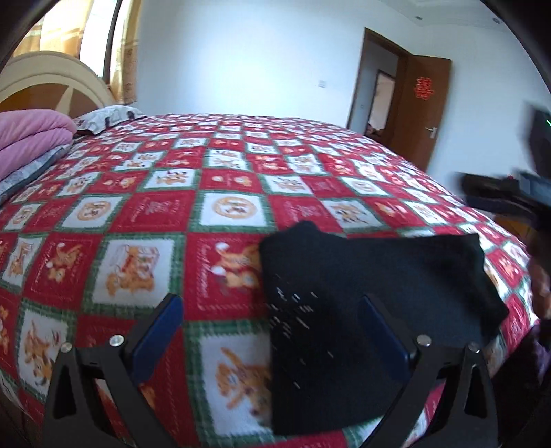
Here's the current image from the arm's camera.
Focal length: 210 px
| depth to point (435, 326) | 117 millimetres |
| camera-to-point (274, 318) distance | 127 millimetres |
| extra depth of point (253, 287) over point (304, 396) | 76 millimetres |
